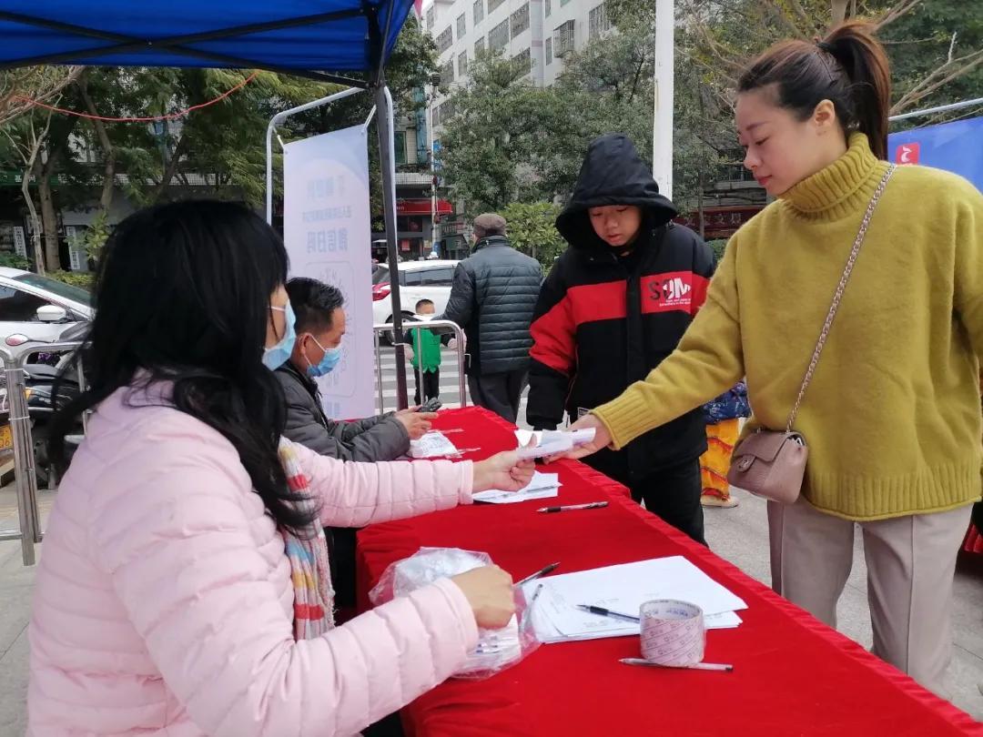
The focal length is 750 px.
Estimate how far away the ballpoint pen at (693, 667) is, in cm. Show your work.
Edge pixels: (619, 660), (733, 668)
Real size across the view ~ 17.4 cm
Apparent size = sqrt((733 - 619)**2 + (668 - 660)**2) = 114 px
Depth = focal length * real size / apparent size = 750 * 17.4 / 114 = 114.5 cm
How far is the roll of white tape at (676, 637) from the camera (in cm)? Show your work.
Edge pixels: (673, 599), (673, 667)
Real size across the view ~ 10.3 cm
Apparent size = 667 - 599 = 68 px
Depth = focal length * real size / apparent size = 750 * 10.3 / 68 = 113.6 cm
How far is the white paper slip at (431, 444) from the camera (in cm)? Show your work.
Edge pixels: (409, 454), (458, 451)
Real size across the view ~ 17.5 cm
Apparent size = sqrt((458 - 409)**2 + (454 - 451)**2) = 49 px
Depth = focal length * real size / apparent size = 750 * 17.5 / 49 = 267.9 cm
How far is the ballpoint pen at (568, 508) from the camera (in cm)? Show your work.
Edge pixels: (536, 511), (608, 504)
Real size across the view ~ 18.2 cm
Apparent size = sqrt((608 - 536)**2 + (511 - 504)**2) = 72 px
Depth = focal length * real size / apparent size = 750 * 18.2 / 72 = 189.6 cm
